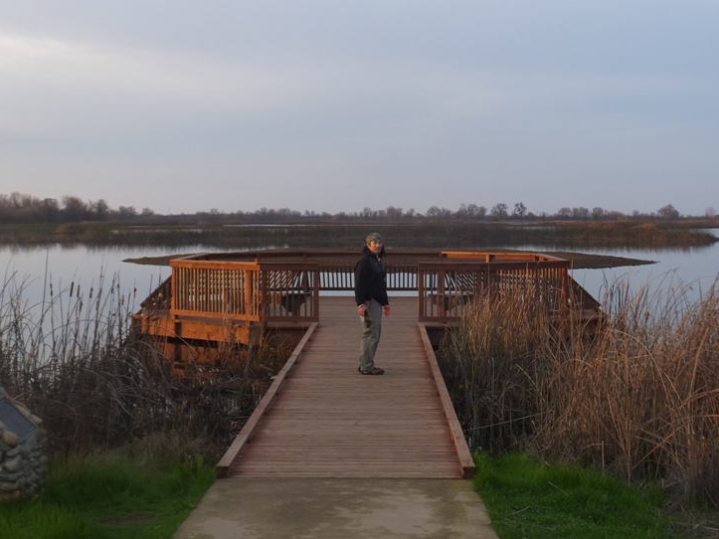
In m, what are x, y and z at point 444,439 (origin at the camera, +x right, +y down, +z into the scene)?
(0.74, 1.48, 7.22)

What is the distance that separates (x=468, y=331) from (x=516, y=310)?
2.41 feet

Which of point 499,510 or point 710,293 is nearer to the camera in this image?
point 499,510

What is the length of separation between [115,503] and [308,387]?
4.02m

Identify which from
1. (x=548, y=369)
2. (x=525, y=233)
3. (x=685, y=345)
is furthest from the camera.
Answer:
(x=525, y=233)

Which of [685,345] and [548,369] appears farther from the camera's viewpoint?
[548,369]

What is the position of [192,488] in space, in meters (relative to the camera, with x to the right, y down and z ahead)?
(-1.17, 1.54, 5.85)

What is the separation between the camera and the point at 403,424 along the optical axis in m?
7.79

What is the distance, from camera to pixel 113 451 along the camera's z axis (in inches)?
282

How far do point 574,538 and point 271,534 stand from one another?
1.79m

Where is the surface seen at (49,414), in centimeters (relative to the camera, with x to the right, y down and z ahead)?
(-285, 133, 768)

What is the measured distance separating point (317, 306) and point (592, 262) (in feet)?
80.6

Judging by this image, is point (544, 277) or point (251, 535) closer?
point (251, 535)

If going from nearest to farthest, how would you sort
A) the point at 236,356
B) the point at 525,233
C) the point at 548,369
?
the point at 548,369 → the point at 236,356 → the point at 525,233

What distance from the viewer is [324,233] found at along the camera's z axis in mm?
56594

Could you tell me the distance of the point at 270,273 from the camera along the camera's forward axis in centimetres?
1616

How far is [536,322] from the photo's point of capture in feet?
36.9

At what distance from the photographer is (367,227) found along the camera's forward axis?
6066cm

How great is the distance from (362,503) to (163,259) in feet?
122

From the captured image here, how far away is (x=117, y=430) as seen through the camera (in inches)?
328

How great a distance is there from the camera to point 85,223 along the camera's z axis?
3063 inches

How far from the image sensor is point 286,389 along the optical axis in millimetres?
9387

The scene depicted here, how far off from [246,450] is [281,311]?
8.85 metres
